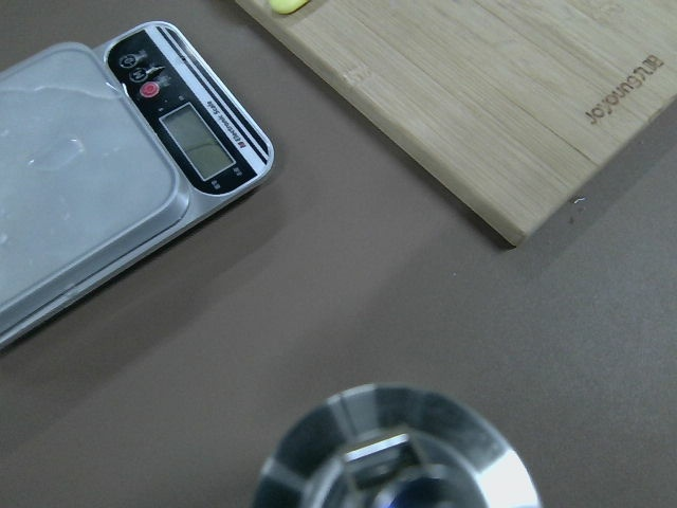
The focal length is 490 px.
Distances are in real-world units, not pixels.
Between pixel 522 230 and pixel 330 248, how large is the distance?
0.10 m

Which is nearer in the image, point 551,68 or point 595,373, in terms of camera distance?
point 595,373

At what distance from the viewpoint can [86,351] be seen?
26.1 centimetres

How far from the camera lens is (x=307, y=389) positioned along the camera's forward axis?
25.0 centimetres

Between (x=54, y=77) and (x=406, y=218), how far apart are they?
22.3cm

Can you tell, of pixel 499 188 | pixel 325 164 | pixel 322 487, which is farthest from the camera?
pixel 325 164

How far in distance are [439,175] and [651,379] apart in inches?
6.03

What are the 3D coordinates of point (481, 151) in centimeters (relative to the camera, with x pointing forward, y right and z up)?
(28.2, 8.2, 5.8)

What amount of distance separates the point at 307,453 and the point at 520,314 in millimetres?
131

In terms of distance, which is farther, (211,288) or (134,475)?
(211,288)

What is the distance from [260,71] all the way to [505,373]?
24.4 centimetres

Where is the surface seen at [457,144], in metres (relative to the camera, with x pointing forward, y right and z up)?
(0.284, 0.068, 0.063)

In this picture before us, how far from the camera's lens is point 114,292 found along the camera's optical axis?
0.896 feet

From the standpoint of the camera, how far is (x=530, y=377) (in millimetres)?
249

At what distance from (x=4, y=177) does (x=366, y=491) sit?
0.796 ft

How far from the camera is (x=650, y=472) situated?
23.0 centimetres

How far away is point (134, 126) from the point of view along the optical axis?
0.27 m

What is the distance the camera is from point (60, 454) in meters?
0.24

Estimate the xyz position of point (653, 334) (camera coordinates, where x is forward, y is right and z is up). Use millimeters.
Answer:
(255, 164, -43)

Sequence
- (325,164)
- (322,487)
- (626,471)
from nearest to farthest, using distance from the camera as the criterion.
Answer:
(322,487)
(626,471)
(325,164)

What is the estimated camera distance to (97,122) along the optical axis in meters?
0.27

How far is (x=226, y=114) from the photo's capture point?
0.29 meters
